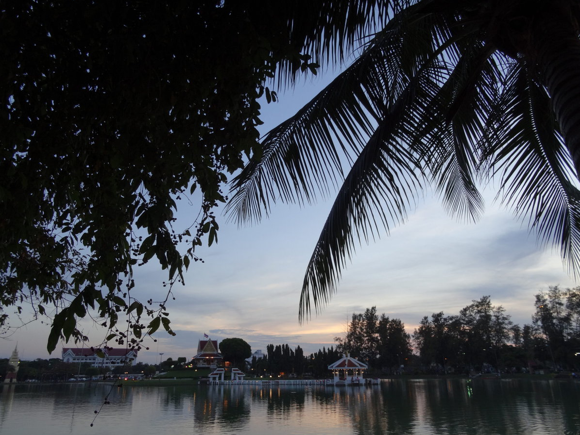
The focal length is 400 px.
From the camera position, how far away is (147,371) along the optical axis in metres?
77.1

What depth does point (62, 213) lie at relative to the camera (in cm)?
255

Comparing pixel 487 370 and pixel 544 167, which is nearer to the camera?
pixel 544 167

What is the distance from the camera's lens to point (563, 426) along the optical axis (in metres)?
13.0

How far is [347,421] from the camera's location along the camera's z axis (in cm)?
1600

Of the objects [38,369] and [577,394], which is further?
[38,369]

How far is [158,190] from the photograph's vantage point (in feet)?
7.24

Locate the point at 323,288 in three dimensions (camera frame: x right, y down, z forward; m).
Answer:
(0.33, 0.70, 3.98)

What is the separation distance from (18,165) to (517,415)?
61.8 feet

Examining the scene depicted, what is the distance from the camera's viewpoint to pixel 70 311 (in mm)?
1469

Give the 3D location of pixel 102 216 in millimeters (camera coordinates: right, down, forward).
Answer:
(-1010, -4, 2163)

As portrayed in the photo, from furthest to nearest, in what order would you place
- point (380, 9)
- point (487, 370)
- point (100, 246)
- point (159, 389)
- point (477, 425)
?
point (487, 370) → point (159, 389) → point (477, 425) → point (380, 9) → point (100, 246)

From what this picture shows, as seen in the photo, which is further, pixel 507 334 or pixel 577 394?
pixel 507 334

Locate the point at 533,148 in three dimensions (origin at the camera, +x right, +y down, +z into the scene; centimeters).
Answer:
(232, -66, 382)

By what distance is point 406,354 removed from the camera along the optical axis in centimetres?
5992

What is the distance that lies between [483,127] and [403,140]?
0.93m

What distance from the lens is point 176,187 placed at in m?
2.44

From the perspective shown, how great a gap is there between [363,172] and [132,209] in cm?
232

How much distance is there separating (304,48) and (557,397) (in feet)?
84.7

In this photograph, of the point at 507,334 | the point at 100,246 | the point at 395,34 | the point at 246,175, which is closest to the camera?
the point at 100,246

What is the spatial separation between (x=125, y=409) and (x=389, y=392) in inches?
731

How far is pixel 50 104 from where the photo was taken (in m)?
2.16

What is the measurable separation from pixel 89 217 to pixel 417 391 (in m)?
32.3
